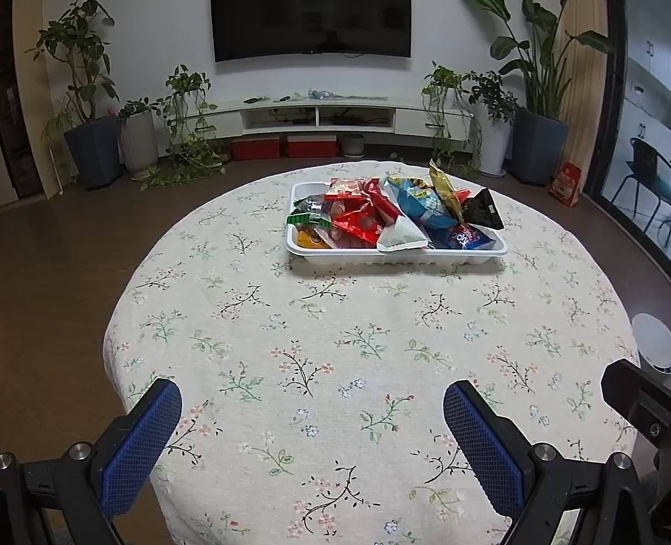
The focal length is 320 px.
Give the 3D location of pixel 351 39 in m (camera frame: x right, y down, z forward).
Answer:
(0.142, -1.593, 1.777)

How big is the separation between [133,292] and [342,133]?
2.035 meters

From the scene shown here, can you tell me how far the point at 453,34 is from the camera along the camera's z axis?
170.6 cm

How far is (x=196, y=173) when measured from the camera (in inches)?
75.09

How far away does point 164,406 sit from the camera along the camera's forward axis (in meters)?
0.084

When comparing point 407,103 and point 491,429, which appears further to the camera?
point 407,103

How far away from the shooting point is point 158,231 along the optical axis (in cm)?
140.1

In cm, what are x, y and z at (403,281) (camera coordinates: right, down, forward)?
(7.6, 0.9, 35.5)

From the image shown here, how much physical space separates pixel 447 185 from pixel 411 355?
0.743ft

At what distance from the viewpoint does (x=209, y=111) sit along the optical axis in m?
1.772

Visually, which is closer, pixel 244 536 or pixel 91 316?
pixel 244 536

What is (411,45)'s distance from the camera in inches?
70.44

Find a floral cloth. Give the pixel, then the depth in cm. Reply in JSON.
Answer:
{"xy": [347, 354], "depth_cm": 27.5}

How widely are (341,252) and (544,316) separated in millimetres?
249

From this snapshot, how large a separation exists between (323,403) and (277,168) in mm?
1942

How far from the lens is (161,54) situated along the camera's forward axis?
5.445ft

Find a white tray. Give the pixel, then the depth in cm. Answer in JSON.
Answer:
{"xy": [399, 258], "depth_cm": 36.7}

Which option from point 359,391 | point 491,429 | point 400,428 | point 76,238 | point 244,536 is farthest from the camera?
point 76,238

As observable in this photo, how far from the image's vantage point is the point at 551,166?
191.5 centimetres
